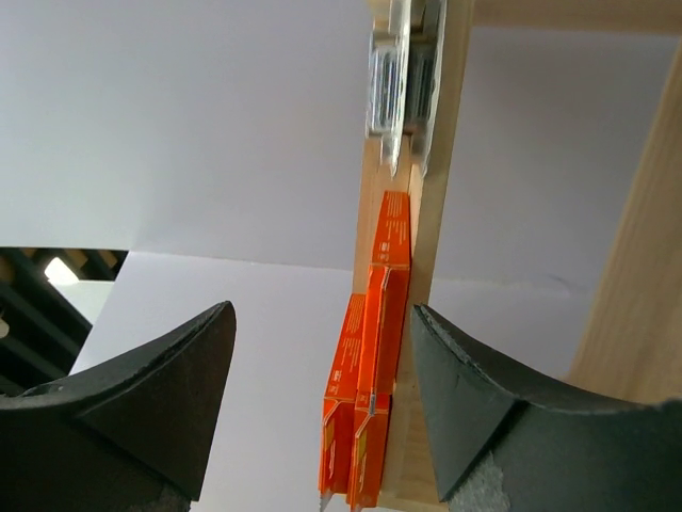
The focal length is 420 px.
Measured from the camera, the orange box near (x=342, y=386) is thirty-two centimetres away.
